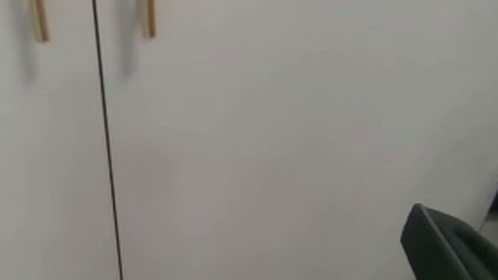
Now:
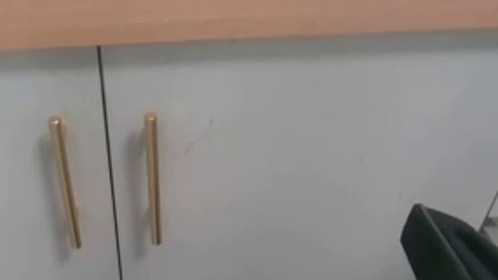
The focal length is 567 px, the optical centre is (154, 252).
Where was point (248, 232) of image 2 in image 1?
[267, 37]
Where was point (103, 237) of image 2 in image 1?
[80, 39]
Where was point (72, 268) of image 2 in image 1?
[41, 91]
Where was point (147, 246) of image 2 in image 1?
[137, 53]
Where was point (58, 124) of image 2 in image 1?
out of view
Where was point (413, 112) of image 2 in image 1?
out of view
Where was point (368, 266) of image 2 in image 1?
[418, 104]
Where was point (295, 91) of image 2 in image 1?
out of view
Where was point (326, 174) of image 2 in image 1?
out of view
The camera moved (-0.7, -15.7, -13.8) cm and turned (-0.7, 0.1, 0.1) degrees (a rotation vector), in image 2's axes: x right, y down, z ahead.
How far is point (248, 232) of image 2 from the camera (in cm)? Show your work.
In image 1: (267, 37)
Lens distortion: small
Without the rotation = (267, 37) rotated by (0.7, -0.1, -0.1) degrees = (266, 29)
Shift in y = 29 - 232 = -203 px
Pixels from centre = 29 - 252 = -223 px
Depth = (focal length * move down - pixels from centre * move ahead) / shift = (567 * (-15.7) - (-223) * (-13.8)) / (-203) = (-8901.9 - 3077.4) / (-203) = -11979.3 / (-203) = 59.0 cm
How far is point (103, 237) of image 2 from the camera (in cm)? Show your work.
In image 1: (80, 39)
Lens distortion: small
Without the rotation = (80, 39) rotated by (0.7, -0.1, -0.1) degrees = (78, 31)
Shift in y = 31 - 237 = -206 px
Pixels from centre = 31 - 252 = -221 px
Depth = (focal length * move down - pixels from centre * move ahead) / shift = (567 * (-15.7) - (-221) * (-13.8)) / (-206) = (-8901.9 - 3049.8) / (-206) = -11951.7 / (-206) = 58.0 cm
